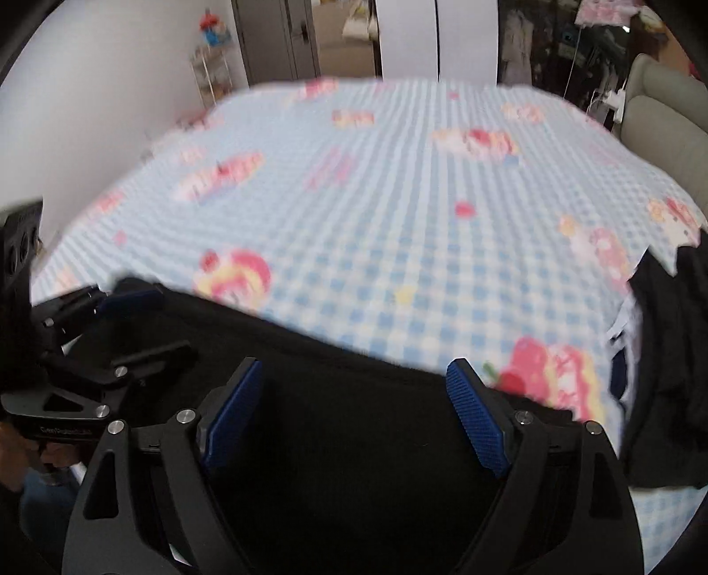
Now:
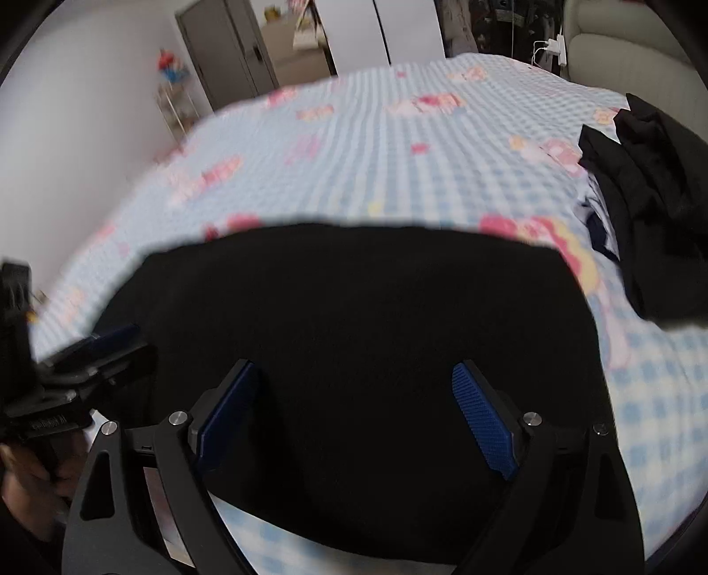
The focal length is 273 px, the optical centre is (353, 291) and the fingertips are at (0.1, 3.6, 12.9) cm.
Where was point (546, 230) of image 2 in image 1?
[573, 367]
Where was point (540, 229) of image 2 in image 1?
[568, 364]
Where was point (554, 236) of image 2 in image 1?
[579, 377]
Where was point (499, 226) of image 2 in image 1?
[530, 357]
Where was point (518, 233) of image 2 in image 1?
[546, 368]
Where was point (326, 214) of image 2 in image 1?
[347, 282]
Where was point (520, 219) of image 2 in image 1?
[552, 346]
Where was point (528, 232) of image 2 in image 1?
[556, 367]
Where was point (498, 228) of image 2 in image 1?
[529, 359]
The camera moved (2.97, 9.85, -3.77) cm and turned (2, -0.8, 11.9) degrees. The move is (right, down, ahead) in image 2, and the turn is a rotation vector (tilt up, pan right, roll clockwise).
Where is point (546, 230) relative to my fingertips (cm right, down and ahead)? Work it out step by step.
Same point in image 1: (573, 367)
Lens distortion: too large to triangulate
Depth by eye ~ 22.7 cm
Right of the camera ~ 20.1 cm
Down from the camera ~ -6.3 cm
From the fingertips = (right, down, depth) - fingertips = (20.1, -6.3, 22.7) - (0.1, 3.6, 12.9) = (20.0, -9.9, 9.8) cm
Would the fingertips close on that exact spot? no
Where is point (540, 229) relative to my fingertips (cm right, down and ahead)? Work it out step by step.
Same point in image 1: (568, 364)
Lens distortion: too large to triangulate
Depth by eye ~ 23.0 cm
Right of the camera ~ 19.5 cm
Down from the camera ~ -6.4 cm
From the fingertips = (right, down, depth) - fingertips = (19.5, -6.4, 23.0) - (0.1, 3.6, 12.9) = (19.4, -10.0, 10.1) cm
Would the fingertips close on that exact spot? no
